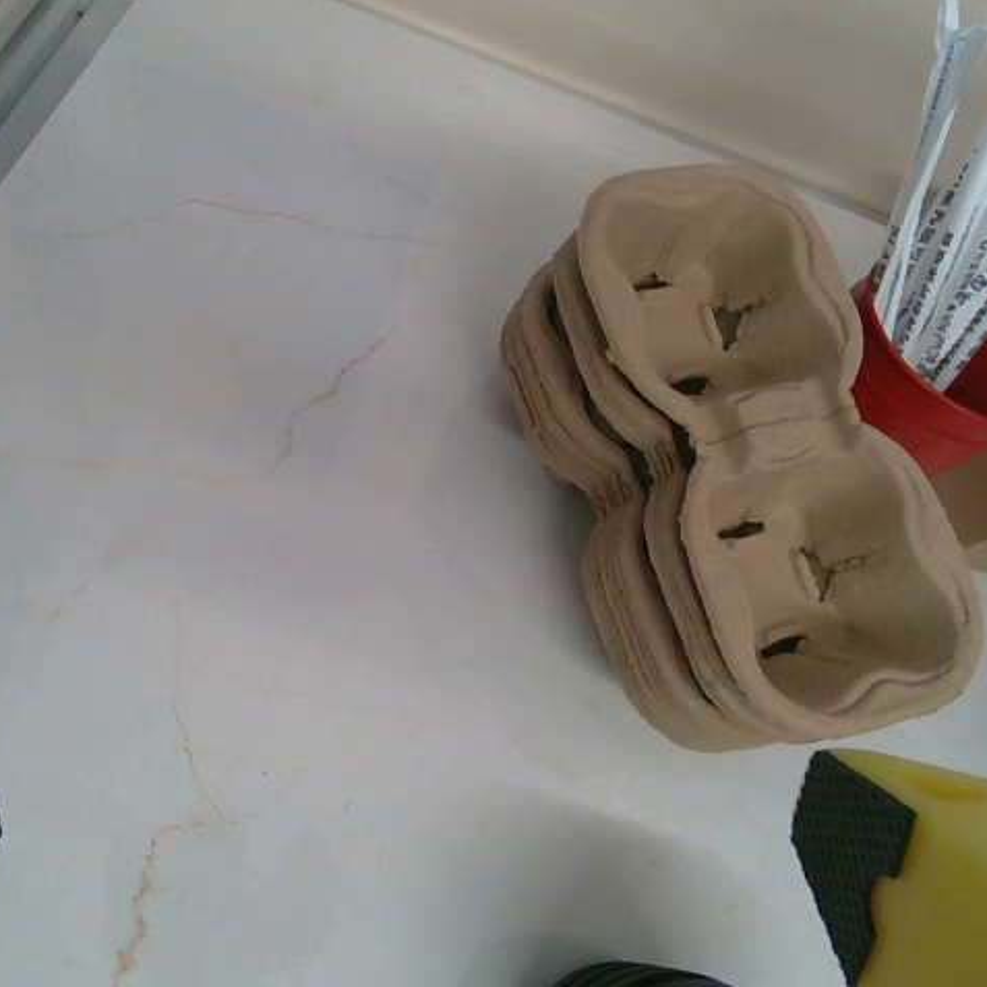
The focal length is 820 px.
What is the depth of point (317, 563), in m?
0.354
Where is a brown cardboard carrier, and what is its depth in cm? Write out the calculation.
Position in the image: (781, 592)
Opposite edges: (604, 185), (844, 735)
Span in the image = sqrt((844 - 604)**2 + (735 - 185)**2) = 600 px
Physical span ~ 20.8 cm
Depth = focal length * physical span / span in the image = 820 * 20.8 / 600 = 28.4 cm
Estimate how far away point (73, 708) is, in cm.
31.4
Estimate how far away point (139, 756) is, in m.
0.311
